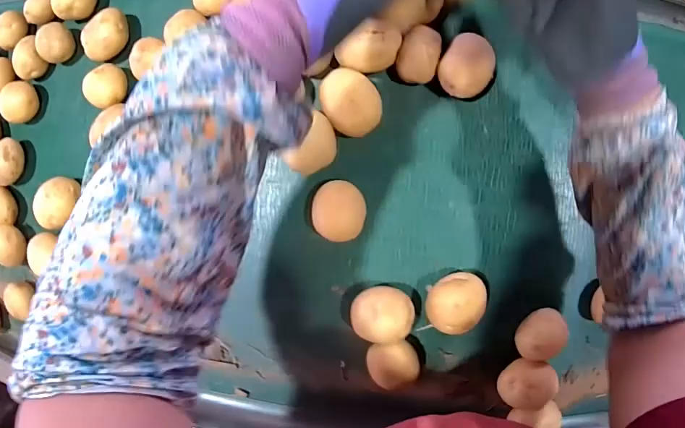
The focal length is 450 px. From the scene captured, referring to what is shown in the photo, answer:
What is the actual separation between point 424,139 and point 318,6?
0.848 ft

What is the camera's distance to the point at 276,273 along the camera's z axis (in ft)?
1.49

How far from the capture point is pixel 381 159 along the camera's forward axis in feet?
1.44

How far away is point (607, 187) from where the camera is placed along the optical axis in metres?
0.27

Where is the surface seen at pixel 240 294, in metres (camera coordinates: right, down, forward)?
(-0.106, 0.086, 0.455)

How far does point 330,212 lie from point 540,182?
21.6 centimetres

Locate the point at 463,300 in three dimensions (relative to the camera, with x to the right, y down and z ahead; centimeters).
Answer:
(11.0, 8.2, 39.3)

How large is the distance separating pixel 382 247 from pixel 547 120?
0.21 meters

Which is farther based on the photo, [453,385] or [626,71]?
[453,385]

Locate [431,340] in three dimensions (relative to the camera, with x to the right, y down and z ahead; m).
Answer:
(0.090, 0.132, 0.438)

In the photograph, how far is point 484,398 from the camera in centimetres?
44.5

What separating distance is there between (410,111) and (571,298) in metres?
0.27

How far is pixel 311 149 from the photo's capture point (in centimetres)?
40.1

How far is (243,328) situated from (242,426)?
10.9 centimetres

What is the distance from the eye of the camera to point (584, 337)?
436 millimetres

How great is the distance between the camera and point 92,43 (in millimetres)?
408

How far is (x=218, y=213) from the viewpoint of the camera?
0.669ft

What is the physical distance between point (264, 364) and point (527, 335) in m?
0.27

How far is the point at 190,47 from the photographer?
17.8 cm
